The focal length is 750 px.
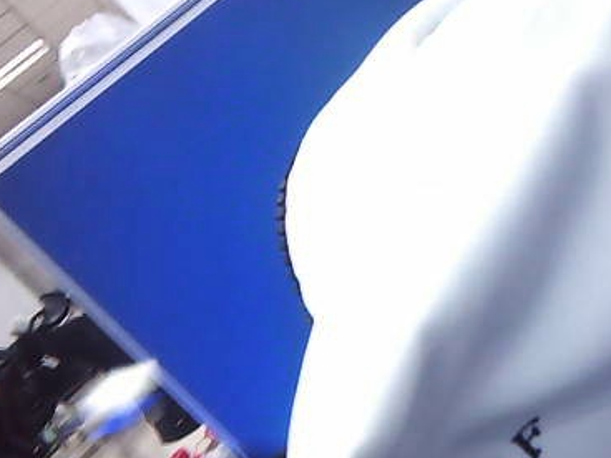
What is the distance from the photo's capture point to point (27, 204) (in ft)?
2.118

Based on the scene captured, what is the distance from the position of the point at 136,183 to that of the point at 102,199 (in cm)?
3.1

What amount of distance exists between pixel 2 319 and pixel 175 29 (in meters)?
3.560

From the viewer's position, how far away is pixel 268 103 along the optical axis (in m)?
0.666

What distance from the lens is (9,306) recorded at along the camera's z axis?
3907mm

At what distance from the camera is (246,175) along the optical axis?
0.662 metres

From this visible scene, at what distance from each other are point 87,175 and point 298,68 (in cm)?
19.8

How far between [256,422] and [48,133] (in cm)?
29.6

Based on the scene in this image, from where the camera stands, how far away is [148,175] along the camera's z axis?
25.78 inches

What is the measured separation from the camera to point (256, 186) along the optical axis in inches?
26.09

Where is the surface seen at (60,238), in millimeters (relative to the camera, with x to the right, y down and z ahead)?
(-197, 7, 647)

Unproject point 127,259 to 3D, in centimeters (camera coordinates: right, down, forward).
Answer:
(-14.7, 2.6, 65.1)

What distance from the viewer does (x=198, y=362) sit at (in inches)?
25.93

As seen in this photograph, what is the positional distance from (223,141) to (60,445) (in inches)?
126.01

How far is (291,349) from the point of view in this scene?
0.667 m

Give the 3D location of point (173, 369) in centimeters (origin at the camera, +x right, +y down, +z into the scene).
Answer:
(-11.0, 11.8, 65.6)

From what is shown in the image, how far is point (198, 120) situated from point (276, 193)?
9.0 centimetres

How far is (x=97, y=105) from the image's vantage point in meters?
0.654
